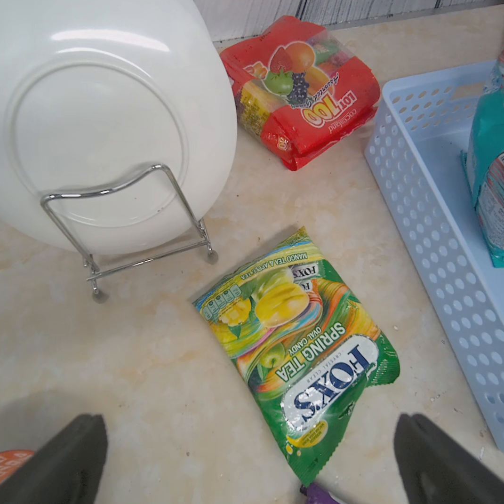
Prompt: Could you tell me how far to the left or right the red bag located at x=307, y=92 is from the fingers? Round it.
Response: Right: 3 inches.

Prompt: What is the projected distance from the fingertips to the red bag located at x=307, y=92 along the approach direction? Round it.
Response: 12 inches.

